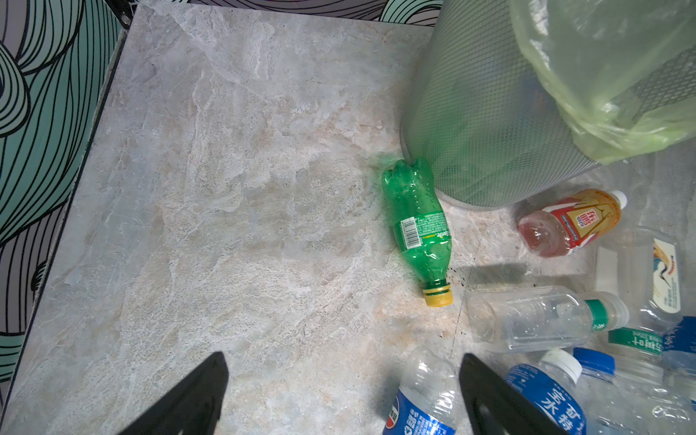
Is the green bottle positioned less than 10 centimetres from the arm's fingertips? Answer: Nope
